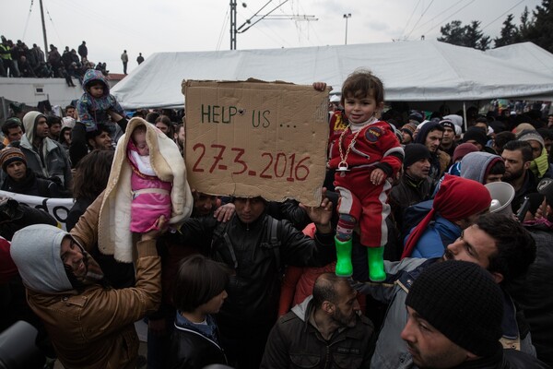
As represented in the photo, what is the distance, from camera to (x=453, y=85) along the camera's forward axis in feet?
26.8

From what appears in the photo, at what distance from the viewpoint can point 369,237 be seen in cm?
192

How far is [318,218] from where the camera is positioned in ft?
6.49

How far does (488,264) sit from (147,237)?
164cm

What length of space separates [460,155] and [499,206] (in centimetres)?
195

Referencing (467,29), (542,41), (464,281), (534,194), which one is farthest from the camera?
(467,29)

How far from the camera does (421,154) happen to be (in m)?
3.33

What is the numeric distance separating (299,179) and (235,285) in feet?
2.98

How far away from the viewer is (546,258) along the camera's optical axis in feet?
6.52

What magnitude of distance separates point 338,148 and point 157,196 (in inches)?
41.7

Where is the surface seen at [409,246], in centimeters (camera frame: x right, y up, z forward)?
(80, -37, 210)

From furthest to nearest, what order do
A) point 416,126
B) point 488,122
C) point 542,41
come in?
point 542,41 → point 488,122 → point 416,126

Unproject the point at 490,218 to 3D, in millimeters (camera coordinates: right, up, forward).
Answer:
(1034, -162, 1682)

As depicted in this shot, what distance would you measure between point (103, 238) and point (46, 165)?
431 centimetres

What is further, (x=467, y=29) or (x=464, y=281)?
(x=467, y=29)

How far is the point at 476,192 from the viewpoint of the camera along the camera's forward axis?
78.9 inches

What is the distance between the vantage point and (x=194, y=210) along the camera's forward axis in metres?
2.44

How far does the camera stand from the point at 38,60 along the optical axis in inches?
752

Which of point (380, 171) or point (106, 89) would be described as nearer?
point (380, 171)

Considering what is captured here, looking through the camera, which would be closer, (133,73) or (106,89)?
(106,89)

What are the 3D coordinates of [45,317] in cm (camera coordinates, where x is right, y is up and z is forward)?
(-112, -65, 169)

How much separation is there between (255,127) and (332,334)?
1.26 metres

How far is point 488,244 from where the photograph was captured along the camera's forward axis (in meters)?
1.63
